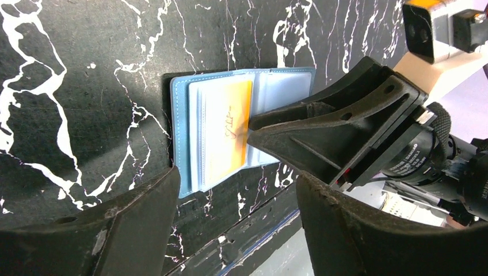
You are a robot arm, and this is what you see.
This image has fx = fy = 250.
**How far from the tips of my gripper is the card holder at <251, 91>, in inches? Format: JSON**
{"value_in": 3.7}

